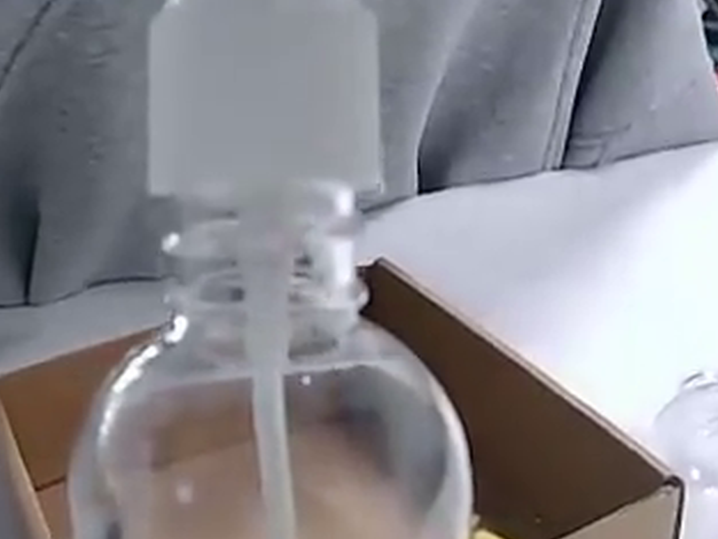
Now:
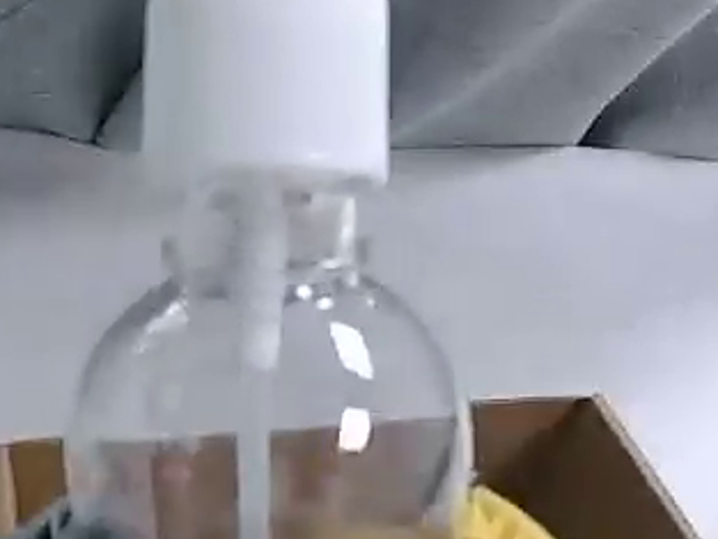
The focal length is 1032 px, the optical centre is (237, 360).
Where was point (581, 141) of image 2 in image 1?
[418, 190]
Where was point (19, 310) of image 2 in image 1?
out of view
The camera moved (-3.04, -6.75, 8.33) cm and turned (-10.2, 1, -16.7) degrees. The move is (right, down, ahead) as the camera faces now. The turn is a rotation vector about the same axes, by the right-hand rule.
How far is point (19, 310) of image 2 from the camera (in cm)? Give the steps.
In image 1: out of view, so can't triangulate
Depth by eye ≈ 37.1 cm
